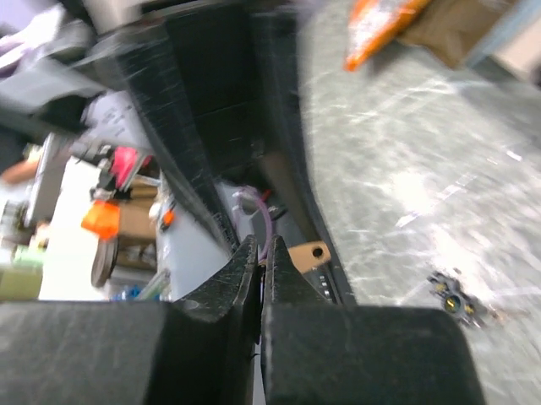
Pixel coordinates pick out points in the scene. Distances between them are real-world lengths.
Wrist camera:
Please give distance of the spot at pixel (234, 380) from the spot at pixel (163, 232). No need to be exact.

about 104 centimeters

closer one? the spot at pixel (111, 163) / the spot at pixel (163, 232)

the spot at pixel (163, 232)

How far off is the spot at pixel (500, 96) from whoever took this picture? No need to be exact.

about 38 centimeters

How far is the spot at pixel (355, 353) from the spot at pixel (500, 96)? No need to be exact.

about 45 centimeters

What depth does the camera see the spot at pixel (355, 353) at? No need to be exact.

about 3 centimeters

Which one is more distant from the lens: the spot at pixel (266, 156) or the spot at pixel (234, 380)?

the spot at pixel (266, 156)

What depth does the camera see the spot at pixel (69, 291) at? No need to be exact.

about 216 centimeters

